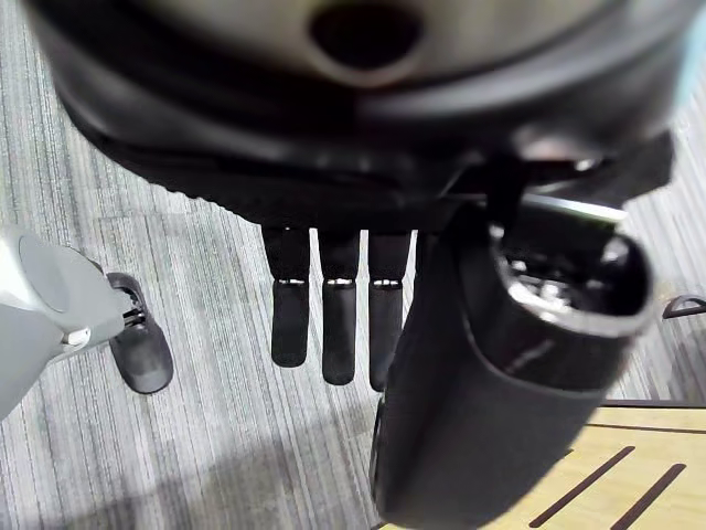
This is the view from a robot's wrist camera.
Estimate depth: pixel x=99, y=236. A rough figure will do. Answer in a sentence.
Pixel x=99, y=236 has a depth from the camera of 22 inches.

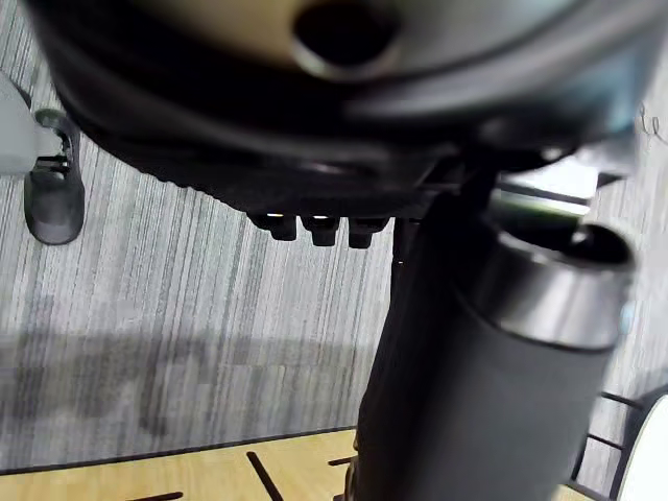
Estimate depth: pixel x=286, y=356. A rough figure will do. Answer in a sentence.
Pixel x=286, y=356 has a depth from the camera of 28 inches.

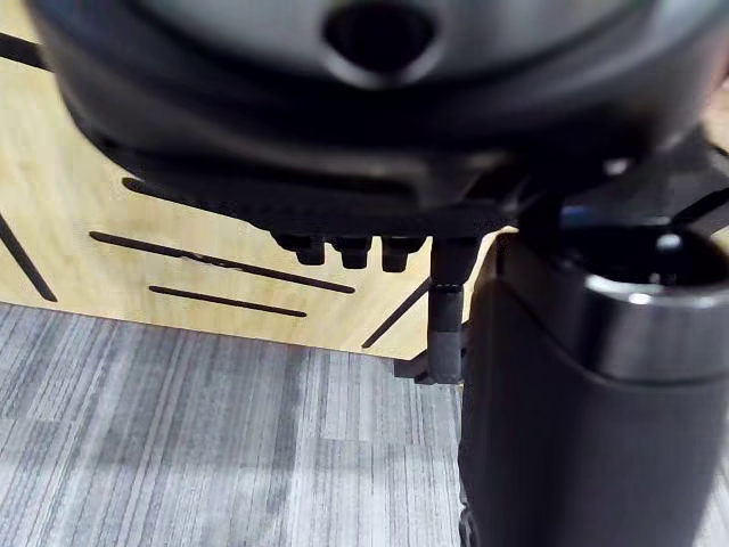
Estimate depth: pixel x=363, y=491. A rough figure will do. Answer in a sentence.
Pixel x=363, y=491 has a depth from the camera of 23 inches.

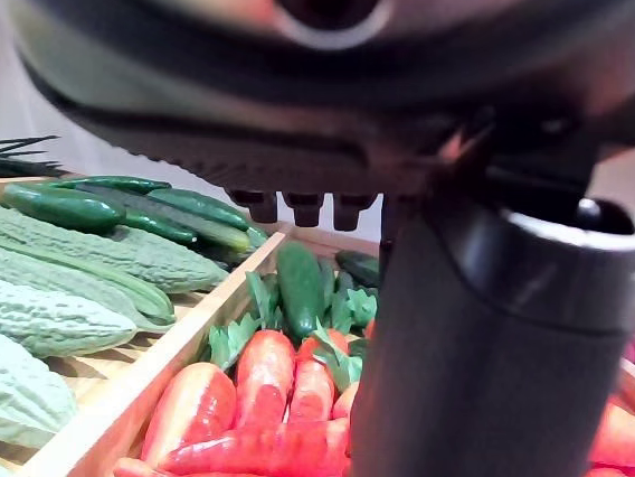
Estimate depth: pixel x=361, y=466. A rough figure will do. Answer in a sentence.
Pixel x=361, y=466 has a depth from the camera of 3 inches.

